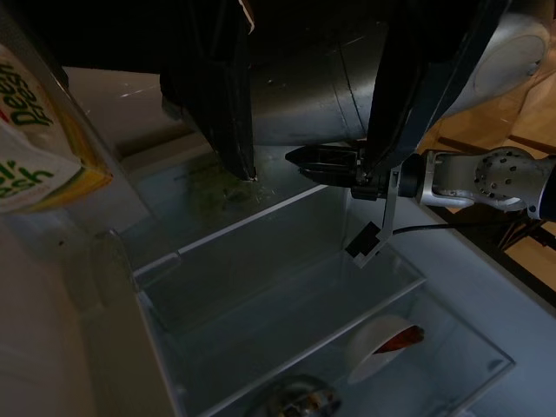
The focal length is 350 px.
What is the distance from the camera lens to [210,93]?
0.239 feet

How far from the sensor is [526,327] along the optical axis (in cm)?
43.4

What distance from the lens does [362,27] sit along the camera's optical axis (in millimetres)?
277

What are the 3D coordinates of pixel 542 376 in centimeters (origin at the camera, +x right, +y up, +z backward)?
(34.2, -21.0, -44.1)

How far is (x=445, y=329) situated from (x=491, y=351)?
0.073 m

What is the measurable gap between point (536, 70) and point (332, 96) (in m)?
0.159

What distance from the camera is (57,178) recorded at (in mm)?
189

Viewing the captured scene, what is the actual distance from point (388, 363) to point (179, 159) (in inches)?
20.18

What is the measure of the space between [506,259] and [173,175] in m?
0.540

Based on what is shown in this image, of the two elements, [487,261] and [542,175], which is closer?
[542,175]

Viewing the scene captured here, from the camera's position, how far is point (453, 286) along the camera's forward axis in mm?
517

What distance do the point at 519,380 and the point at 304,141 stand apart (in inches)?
18.06

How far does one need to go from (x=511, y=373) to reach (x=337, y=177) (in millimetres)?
381

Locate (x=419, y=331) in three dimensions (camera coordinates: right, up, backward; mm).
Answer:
(225, -186, -545)

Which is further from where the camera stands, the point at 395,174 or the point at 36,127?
the point at 395,174

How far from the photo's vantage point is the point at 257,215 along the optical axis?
58.5 centimetres

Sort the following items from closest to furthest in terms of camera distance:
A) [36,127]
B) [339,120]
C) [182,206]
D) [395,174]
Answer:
[36,127] → [339,120] → [395,174] → [182,206]

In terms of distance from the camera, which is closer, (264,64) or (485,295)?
(264,64)

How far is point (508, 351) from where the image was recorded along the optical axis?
0.471m

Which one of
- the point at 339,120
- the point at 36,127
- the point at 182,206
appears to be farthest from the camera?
the point at 182,206

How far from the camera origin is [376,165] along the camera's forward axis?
0.101 metres

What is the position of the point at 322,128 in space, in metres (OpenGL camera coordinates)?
(0.038, 0.074, -0.296)

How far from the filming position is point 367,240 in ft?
1.390
